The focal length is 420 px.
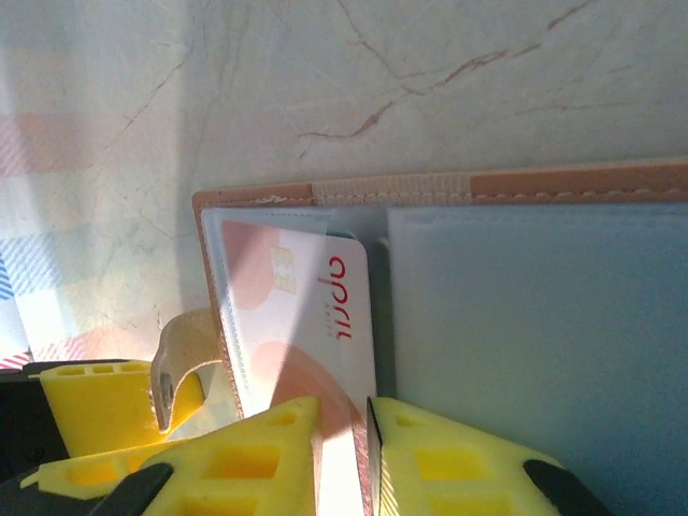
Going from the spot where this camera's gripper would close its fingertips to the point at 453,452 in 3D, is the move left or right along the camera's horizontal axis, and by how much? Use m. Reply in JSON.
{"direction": "right", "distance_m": 0.018}

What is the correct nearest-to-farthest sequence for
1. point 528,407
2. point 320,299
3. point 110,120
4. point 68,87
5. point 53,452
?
point 528,407 → point 320,299 → point 53,452 → point 110,120 → point 68,87

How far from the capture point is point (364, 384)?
0.089m

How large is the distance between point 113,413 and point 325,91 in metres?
0.155

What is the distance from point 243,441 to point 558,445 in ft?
0.171

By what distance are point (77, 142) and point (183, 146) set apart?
0.392 feet

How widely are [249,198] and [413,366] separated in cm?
6.5

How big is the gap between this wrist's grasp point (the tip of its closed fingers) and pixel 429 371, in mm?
24

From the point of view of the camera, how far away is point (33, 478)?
0.096 m

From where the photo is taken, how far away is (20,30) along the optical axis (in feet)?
0.810

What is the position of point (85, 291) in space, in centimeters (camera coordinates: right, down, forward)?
(-17.7, 2.3, 29.2)

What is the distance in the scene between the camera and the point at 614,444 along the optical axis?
0.063 metres

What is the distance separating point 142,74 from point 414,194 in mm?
124

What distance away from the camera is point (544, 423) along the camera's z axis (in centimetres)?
7.0

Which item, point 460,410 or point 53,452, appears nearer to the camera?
point 460,410

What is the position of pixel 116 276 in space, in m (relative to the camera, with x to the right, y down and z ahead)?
(-0.123, 0.010, 0.233)

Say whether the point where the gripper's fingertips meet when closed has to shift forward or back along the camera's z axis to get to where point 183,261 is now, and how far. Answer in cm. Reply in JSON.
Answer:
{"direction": "forward", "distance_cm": 7.5}

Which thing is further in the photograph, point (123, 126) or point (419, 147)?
point (123, 126)

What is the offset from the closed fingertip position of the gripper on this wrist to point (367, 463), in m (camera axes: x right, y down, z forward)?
(0.005, 0.011, 0.001)

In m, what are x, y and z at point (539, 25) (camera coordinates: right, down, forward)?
(0.030, -0.035, 0.062)

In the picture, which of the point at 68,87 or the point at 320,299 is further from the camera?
the point at 68,87

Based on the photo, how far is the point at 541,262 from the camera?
0.066m

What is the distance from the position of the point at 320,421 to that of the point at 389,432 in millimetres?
24

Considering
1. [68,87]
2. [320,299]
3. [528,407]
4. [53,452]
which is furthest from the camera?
[68,87]

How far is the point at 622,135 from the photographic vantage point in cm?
5.8

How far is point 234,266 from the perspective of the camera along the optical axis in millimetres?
114

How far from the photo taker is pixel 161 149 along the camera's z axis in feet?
0.515
